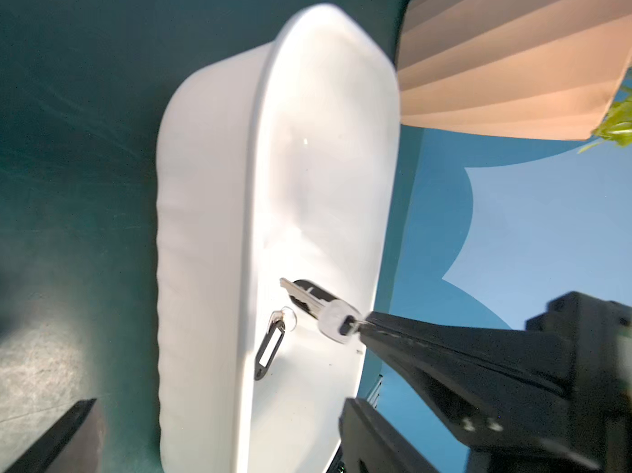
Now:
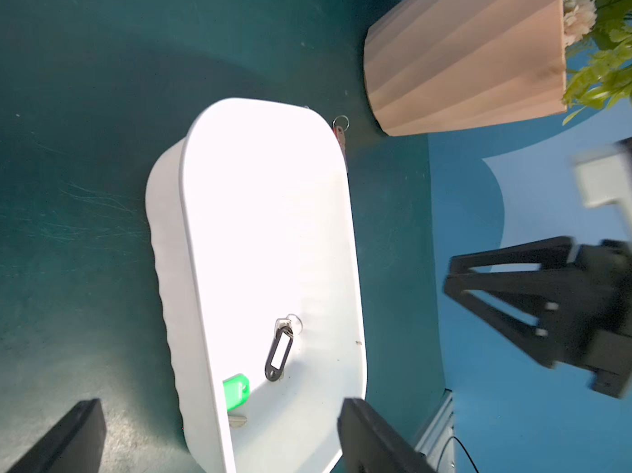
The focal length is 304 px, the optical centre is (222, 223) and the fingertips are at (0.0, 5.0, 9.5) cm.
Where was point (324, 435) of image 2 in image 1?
[305, 443]
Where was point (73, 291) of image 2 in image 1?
[33, 263]
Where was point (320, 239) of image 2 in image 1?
[344, 231]
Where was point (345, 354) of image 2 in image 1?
[340, 360]
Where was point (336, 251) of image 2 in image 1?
[361, 250]
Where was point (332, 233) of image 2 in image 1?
[362, 229]
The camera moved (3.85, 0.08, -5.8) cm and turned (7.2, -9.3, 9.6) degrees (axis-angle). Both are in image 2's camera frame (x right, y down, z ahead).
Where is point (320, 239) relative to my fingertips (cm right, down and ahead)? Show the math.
Same point in image 1: (344, 231)
Lens distortion: small
Corrected for the turn = (344, 231) rotated by (-7.2, 9.3, -9.6) degrees = (410, 245)
Disparity in x = 410 - 320 = 90 px
Pixels from centre = 410 - 222 = 188 px
Depth = (focal length · move right - pixels from centre · move ahead) / disparity = (304 · 3.85 - 188 · (-5.8)) / 90 = (1170.4 - (-1090.4)) / 90 = 2260.8 / 90 = 25.1 cm
Right of the camera = (x - centre x) · depth / focal length = (320 - 222) · 25.1 / 304 = 8.1 cm
Down from the camera = (y - centre y) · depth / focal length = (239 - 223) · 25.1 / 304 = 1.3 cm
Offset = (right, down, depth) - fingertips = (8.1, 1.3, 25.1) - (0.0, 5.0, 9.5) = (8.1, -3.7, 15.6) cm
Between the fingers? no
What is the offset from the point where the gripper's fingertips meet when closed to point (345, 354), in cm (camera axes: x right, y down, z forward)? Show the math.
Same point in image 1: (340, 360)
Lens distortion: small
Corrected for the turn = (340, 360) rotated by (-7.2, 9.3, -9.6) degrees = (441, 394)
Disparity in x = 441 - 345 = 96 px
Pixels from centre = 441 - 222 = 219 px
Depth = (focal length · move right - pixels from centre · move ahead) / disparity = (304 · 3.85 - 219 · (-5.8)) / 96 = (1170.4 - (-1270.2)) / 96 = 2440.6 / 96 = 25.4 cm
Right of the camera ≈ 10.3 cm
Down from the camera ≈ 10.2 cm
Offset = (right, down, depth) - fingertips = (10.3, 10.2, 25.4) - (0.0, 5.0, 9.5) = (10.3, 5.2, 15.9) cm
Between the fingers? no
